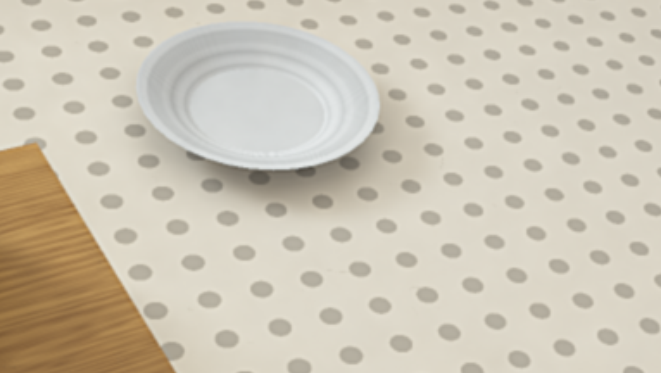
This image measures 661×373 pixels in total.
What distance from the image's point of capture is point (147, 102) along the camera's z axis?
2.660 ft

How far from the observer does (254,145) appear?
2.674ft

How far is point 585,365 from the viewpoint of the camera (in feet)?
2.350

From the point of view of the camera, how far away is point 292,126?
0.833 meters

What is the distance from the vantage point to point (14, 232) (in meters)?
0.741

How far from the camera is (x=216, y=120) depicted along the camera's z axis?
2.720 feet
